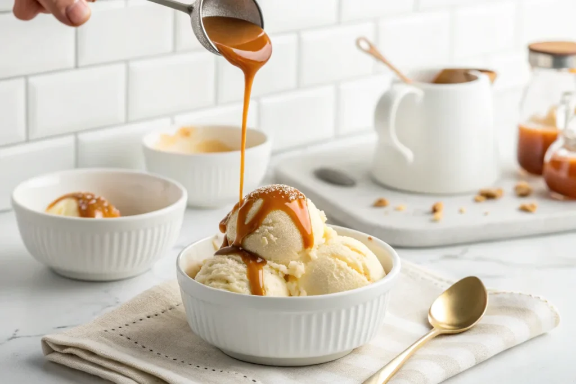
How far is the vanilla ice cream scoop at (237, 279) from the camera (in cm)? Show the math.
Edges: (196, 273), (288, 293)
True size across the view ≈ 5.6 cm
Size in the image = √((288 − 196)² + (293 − 273)²) = 94 px
Focal length ≈ 1600 px
Depth = focal length × true size / size in the image = 1600 × 5.6 / 94 = 95.3 cm
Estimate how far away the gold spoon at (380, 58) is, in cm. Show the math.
Edges: (356, 39), (412, 81)
True size across the view ≈ 5.6 cm
Size in the image = √((412 − 356)² + (81 − 39)²) = 70 px
Depth = focal length × true size / size in the image = 1600 × 5.6 / 70 = 128.0 cm
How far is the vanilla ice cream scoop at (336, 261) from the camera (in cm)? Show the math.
Edges: (298, 284), (380, 262)
True size across the view ≈ 5.1 cm
Size in the image = √((380 − 298)² + (284 − 262)²) = 85 px
Depth = focal length × true size / size in the image = 1600 × 5.1 / 85 = 96.0 cm
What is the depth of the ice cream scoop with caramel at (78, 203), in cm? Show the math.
Edges: (45, 211), (119, 211)
True size across the view ≈ 4.9 cm
Size in the image = 119 − 45 = 74 px
Depth = focal length × true size / size in the image = 1600 × 4.9 / 74 = 105.9 cm
